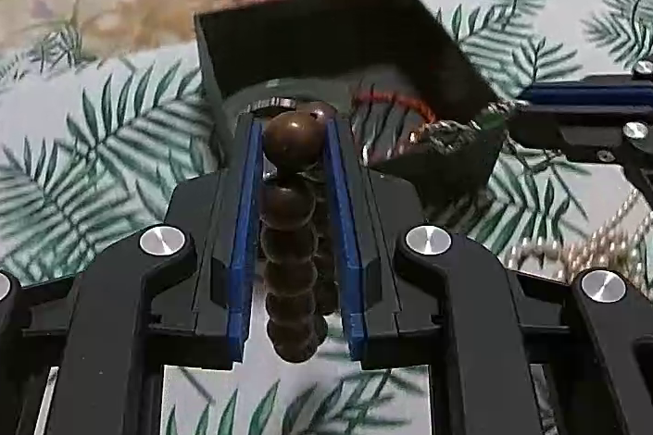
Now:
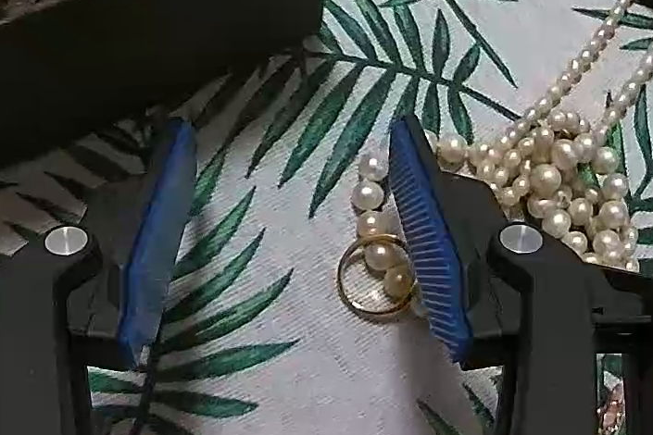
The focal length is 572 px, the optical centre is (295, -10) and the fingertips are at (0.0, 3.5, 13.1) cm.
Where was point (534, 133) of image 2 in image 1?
[597, 242]
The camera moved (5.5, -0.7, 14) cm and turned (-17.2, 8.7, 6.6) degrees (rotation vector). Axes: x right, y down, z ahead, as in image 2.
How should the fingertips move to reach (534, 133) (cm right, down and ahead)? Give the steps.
Match in image 1: (597, 242)
Lens distortion: too large to triangulate
Depth: about 13.8 cm
Right of the camera: about 6.3 cm
Down from the camera: about 3.8 cm
From the fingertips = (right, down, depth) - fingertips = (6.3, 3.8, 13.8) - (0.0, 3.5, 13.1) = (6.3, 0.3, 0.7) cm
Between the fingers? no
